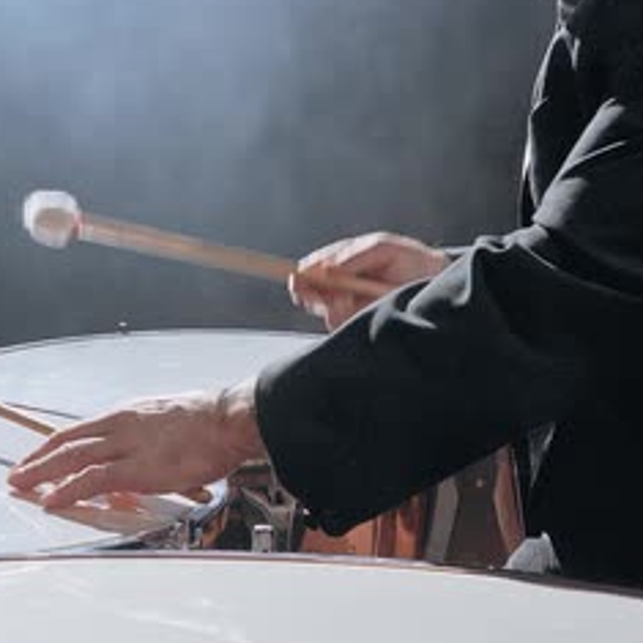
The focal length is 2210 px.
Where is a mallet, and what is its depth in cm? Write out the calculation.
Position in the image: (154, 242)
Edge pixels: (23, 212), (389, 291)
Size in pixels = √((389 - 23)² + (291 - 212)²) = 374 px
Real size ≈ 31.3 cm
Depth = focal length × real size / size in pixels = 2210 × 31.3 / 374 = 185.0 cm
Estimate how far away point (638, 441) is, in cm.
136.6
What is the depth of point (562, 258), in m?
1.30
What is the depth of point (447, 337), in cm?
129.2
